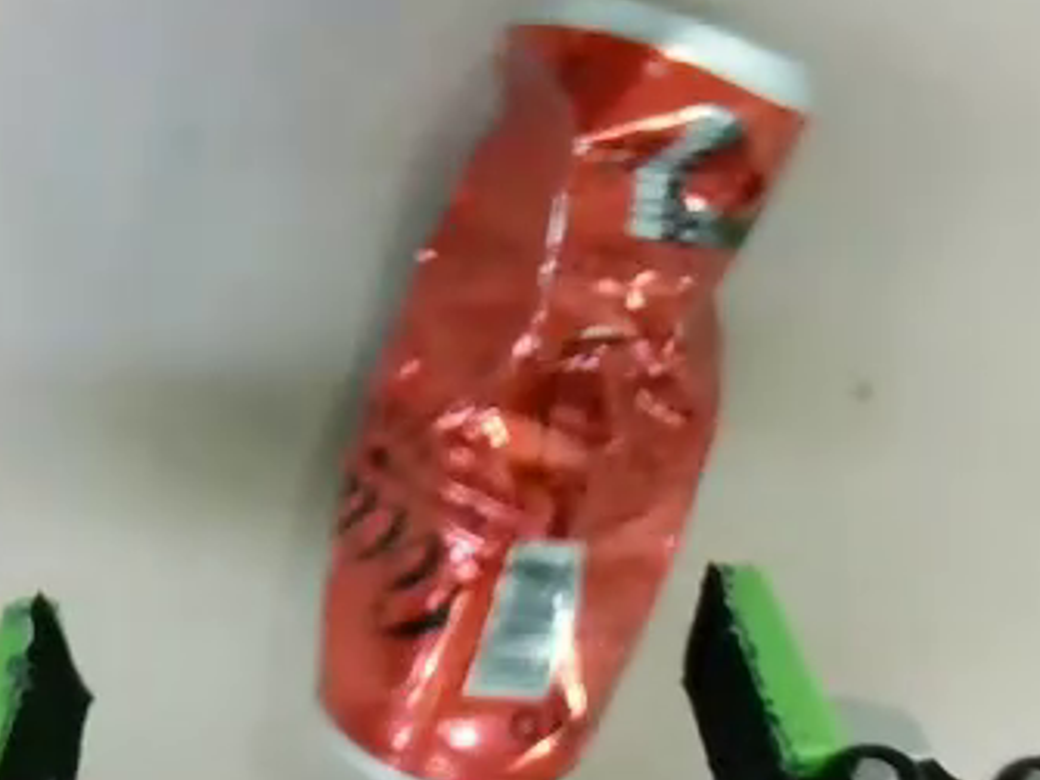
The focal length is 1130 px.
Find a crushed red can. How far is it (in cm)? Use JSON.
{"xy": [541, 402], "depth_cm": 16.0}
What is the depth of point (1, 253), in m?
0.20
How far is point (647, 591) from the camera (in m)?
0.17
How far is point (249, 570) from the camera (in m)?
0.22
